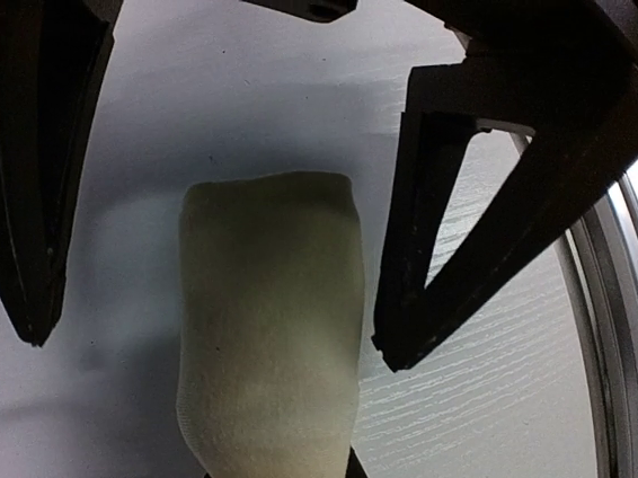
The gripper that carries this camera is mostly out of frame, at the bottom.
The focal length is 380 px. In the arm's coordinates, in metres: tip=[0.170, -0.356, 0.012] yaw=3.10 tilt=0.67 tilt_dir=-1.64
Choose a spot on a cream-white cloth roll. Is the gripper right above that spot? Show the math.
Cream-white cloth roll: pixel (273, 275)
Where the gripper would land: (282, 462)
Offset right in the image ≈ -0.002 m
Offset up in the image ≈ 0.045 m
Image right, in the arm's axes = (cos(yaw), sin(yaw)) = (cos(3.10), sin(3.10)) = (-0.999, 0.042)
Image up, in the arm's axes = (-sin(yaw), cos(yaw)) = (-0.042, -0.999)
Move = offset right · image right + offset up · image up = -0.002 · (-0.999, 0.042) + 0.045 · (-0.042, -0.999) = (0.000, -0.045) m
Target = tip + move = (0.170, -0.356) + (0.000, -0.045) = (0.170, -0.401) m
Length of the move = √(0.000² + (-0.045)²) = 0.045 m
Lined up (within 0.02 m)? 0.045 ≥ 0.02, so no
